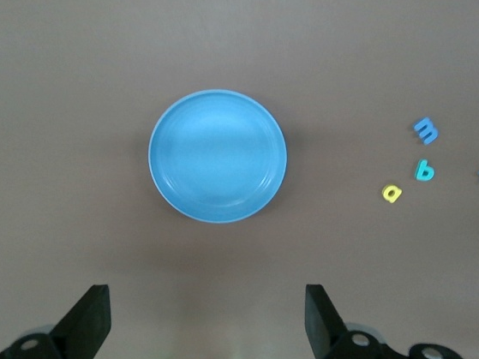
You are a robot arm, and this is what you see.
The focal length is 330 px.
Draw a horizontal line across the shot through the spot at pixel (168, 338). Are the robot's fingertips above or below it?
above

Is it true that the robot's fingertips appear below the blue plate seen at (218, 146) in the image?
yes

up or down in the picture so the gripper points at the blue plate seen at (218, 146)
up

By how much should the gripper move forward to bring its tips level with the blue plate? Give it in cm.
33.3 cm

